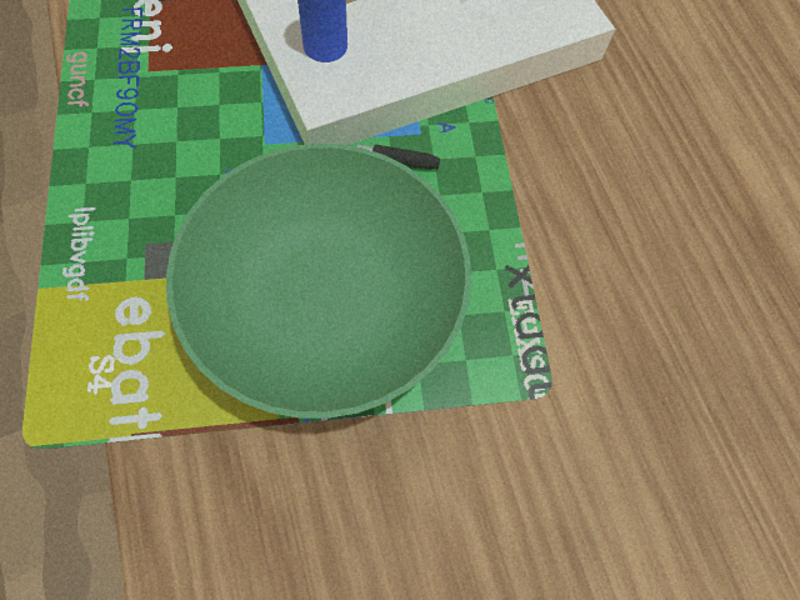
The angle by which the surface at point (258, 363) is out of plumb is 52°.
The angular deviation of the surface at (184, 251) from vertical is 25°.
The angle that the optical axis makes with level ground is 67°.
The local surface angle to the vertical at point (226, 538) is 90°.
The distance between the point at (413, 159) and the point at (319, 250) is 3.1 in.
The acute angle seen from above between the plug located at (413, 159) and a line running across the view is 10°.
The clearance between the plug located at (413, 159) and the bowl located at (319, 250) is 1.2 in.
